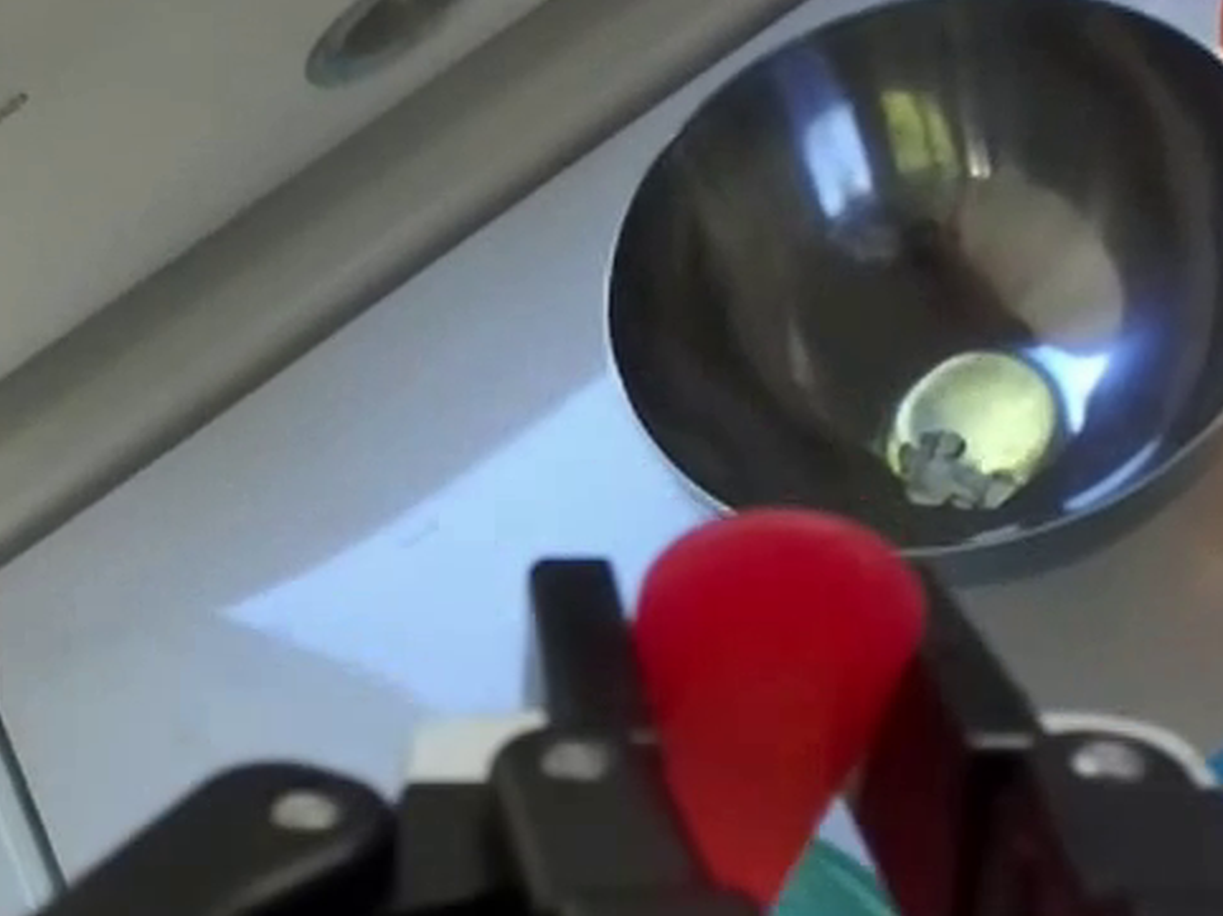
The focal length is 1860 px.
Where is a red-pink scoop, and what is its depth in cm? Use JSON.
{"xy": [785, 602], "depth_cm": 15.6}
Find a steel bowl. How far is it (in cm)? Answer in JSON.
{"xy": [965, 229], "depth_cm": 36.5}
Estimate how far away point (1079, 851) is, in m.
0.12
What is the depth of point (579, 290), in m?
0.44
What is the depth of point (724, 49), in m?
0.46
